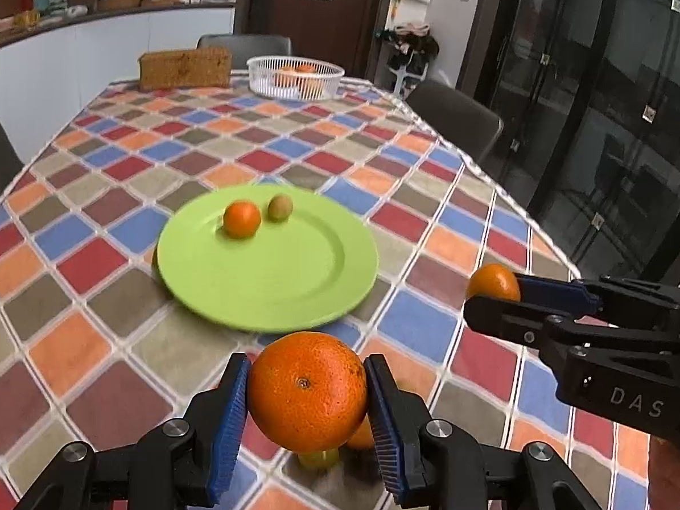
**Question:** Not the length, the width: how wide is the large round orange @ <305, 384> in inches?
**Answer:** 1.5 inches

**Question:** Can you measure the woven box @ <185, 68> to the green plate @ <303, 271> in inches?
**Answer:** 30.3 inches

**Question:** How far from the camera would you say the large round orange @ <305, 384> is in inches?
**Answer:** 3.9 inches

